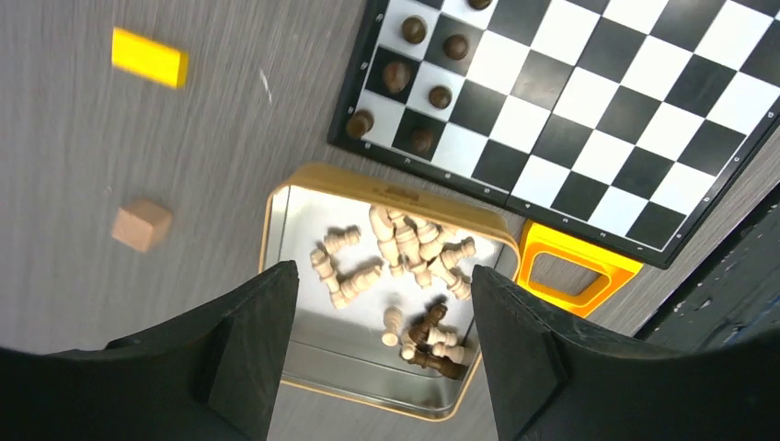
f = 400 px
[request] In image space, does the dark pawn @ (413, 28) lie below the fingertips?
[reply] No.
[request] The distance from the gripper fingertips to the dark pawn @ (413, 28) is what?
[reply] Roughly 17.9 centimeters.
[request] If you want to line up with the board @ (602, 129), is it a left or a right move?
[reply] Right.
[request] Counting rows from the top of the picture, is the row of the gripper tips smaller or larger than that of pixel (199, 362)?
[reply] Smaller.
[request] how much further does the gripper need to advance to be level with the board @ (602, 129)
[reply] Roughly 14.2 centimeters.
